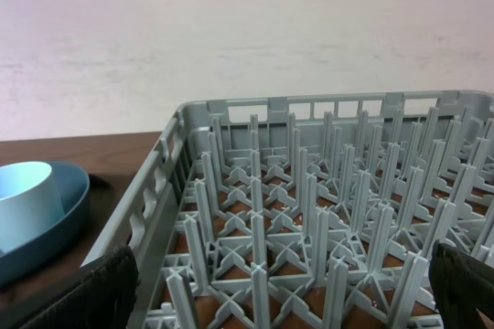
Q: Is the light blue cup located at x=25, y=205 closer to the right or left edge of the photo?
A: Left.
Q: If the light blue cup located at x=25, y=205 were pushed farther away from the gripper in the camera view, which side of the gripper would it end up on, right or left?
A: Left.
